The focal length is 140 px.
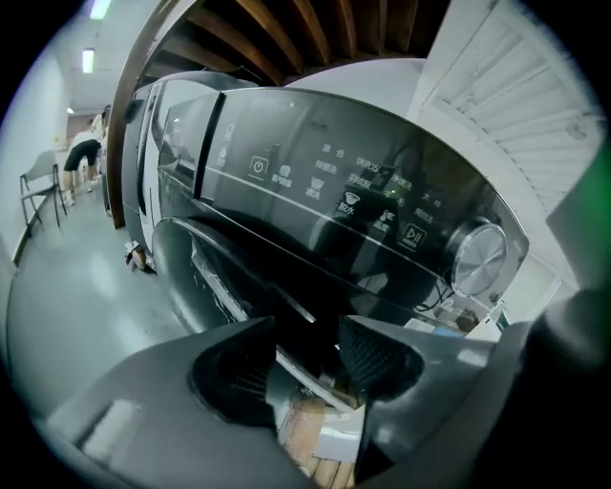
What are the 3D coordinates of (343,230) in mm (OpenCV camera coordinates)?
(28, -12, 107)

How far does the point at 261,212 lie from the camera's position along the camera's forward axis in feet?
0.41

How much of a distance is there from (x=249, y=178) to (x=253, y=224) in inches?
1.70

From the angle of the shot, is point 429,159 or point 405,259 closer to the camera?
point 429,159

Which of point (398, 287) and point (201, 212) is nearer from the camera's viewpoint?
point (398, 287)

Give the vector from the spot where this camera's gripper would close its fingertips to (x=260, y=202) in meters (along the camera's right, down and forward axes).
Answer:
(-0.049, -0.092, 0.012)

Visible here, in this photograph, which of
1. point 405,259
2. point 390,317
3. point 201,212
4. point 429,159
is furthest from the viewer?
point 201,212

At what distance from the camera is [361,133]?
8.1cm

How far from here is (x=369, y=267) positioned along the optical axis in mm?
110

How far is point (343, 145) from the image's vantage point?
0.09 meters

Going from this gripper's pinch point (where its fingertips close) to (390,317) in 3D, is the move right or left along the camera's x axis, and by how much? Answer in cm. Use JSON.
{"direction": "right", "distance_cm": 7.3}

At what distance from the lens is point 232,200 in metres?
0.13

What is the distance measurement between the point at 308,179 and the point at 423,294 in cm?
13.8

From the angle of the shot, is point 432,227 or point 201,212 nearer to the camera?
point 432,227

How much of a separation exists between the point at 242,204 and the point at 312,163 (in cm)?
7.5

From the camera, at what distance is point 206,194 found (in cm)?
14.2

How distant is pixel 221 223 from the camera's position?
148mm

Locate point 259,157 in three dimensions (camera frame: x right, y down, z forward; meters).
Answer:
(-0.040, -0.076, 0.108)

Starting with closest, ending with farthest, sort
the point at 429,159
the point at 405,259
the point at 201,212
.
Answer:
the point at 429,159 < the point at 405,259 < the point at 201,212

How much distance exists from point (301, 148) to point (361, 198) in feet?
0.19

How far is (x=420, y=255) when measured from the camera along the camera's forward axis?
9.5cm

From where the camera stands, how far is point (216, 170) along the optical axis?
12.7 centimetres

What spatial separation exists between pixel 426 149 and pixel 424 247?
7.1 cm

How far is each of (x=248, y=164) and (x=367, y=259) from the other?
5.09 inches

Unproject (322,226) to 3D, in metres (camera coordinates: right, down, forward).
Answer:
(0.012, -0.015, 0.111)

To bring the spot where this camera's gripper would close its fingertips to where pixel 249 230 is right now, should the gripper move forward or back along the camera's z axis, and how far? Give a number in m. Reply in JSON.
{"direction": "forward", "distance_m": 0.026}

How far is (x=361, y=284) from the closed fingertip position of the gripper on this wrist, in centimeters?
4.5
